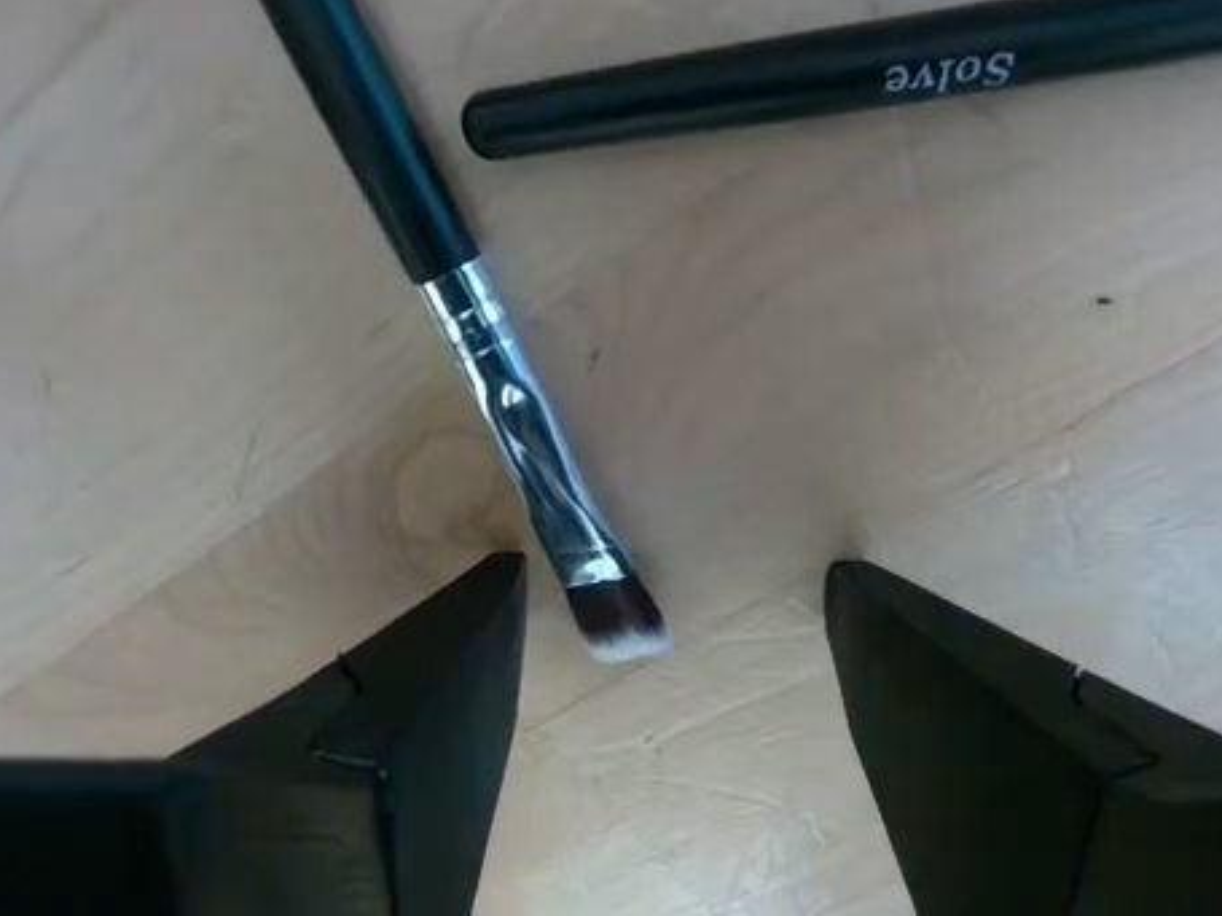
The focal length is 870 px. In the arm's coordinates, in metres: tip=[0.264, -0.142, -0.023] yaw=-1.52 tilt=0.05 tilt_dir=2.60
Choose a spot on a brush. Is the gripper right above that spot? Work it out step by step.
Brush: pixel (363, 114)
Where the gripper would land: (676, 592)
Gap right in the picture ~ -0.029 m
Gap up in the picture ~ 0.058 m
Picture right, in the arm's axes = (cos(yaw), sin(yaw)) = (cos(-1.52), sin(-1.52)) = (0.051, -0.999)
Picture up, in the arm's axes = (-sin(yaw), cos(yaw)) = (0.999, 0.051)
Move = gap right * picture right + gap up * picture up = -0.029 * (0.051, -0.999) + 0.058 * (0.999, 0.051) = (0.056, 0.032) m
Goal = tip + move = (0.264, -0.142) + (0.056, 0.032) = (0.320, -0.110) m
Length of the move = sqrt(0.056**2 + 0.032**2) = 0.064 m
Lined up (within 0.02 m)? 0.064 >= 0.02, so no
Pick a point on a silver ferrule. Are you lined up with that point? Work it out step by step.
Silver ferrule: pixel (578, 543)
Where the gripper would land: (676, 592)
Gap right in the picture ~ -0.011 m
Gap up in the picture ~ 0.015 m
Picture right, in the arm's axes = (cos(yaw), sin(yaw)) = (cos(-1.52), sin(-1.52)) = (0.051, -0.999)
Picture up, in the arm's axes = (-sin(yaw), cos(yaw)) = (0.999, 0.051)
Move = gap right * picture right + gap up * picture up = -0.011 * (0.051, -0.999) + 0.015 * (0.999, 0.051) = (0.014, 0.012) m
Goal = tip + move = (0.264, -0.142) + (0.014, 0.012) = (0.278, -0.130) m
Length of the move = sqrt(0.014**2 + 0.012**2) = 0.018 m
Lined up (within 0.02 m)? 0.018 < 0.02, so yes
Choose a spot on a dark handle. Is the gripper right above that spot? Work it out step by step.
Dark handle: pixel (1003, 44)
Where the gripper would land: (676, 592)
Gap right in the picture ~ 0.025 m
Gap up in the picture ~ 0.062 m
Picture right, in the arm's axes = (cos(yaw), sin(yaw)) = (cos(-1.52), sin(-1.52)) = (0.051, -0.999)
Picture up, in the arm's axes = (-sin(yaw), cos(yaw)) = (0.999, 0.051)
Move = gap right * picture right + gap up * picture up = 0.025 * (0.051, -0.999) + 0.062 * (0.999, 0.051) = (0.063, -0.022) m
Goal = tip + move = (0.264, -0.142) + (0.063, -0.022) = (0.327, -0.164) m
Length of the move = sqrt(0.063**2 + (-0.022)**2) = 0.067 m
Lined up (within 0.02 m)? 0.067 >= 0.02, so no
